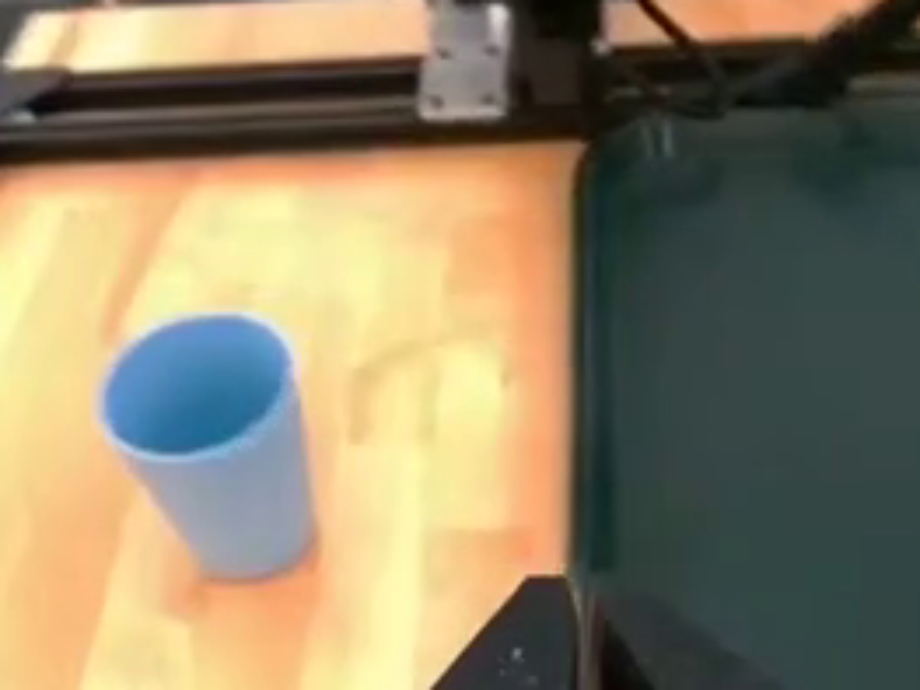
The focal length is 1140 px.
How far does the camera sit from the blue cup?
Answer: 46.6 cm.
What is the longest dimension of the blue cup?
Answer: 11.5 cm.
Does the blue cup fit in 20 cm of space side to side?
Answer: Yep.
